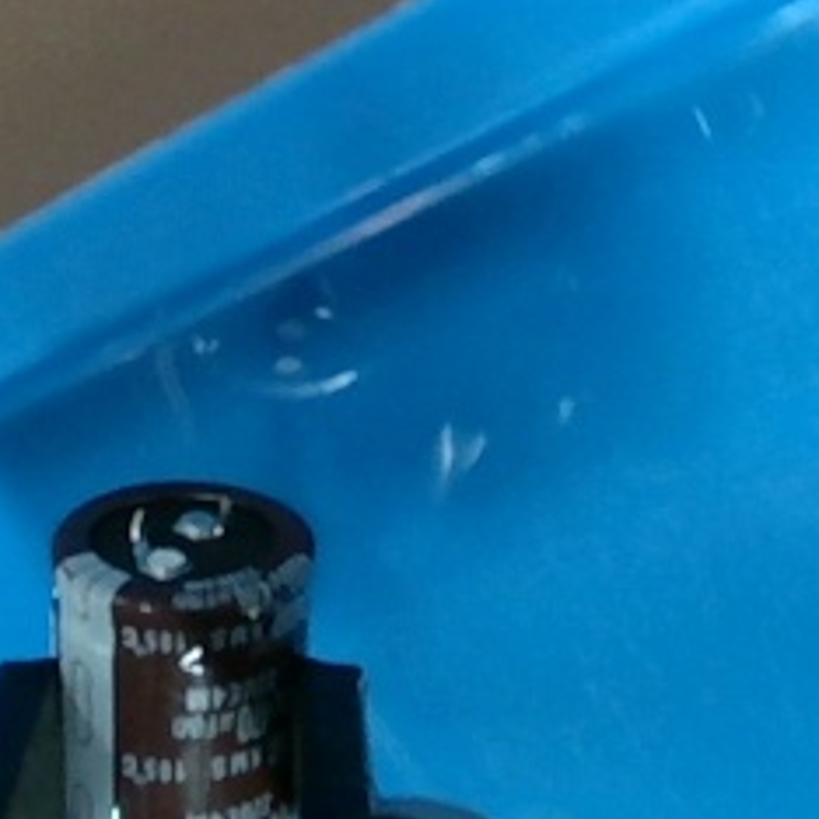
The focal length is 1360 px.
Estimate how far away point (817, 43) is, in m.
0.143
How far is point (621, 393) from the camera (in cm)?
16.3
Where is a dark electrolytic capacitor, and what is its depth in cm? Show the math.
Location: (183, 579)
Opposite edges: (64, 714), (285, 714)
Span in the image = 285 - 64 = 221 px
Real span ~ 2.4 cm
Depth = focal length * real span / span in the image = 1360 * 2.4 / 221 = 14.8 cm
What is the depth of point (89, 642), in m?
0.145
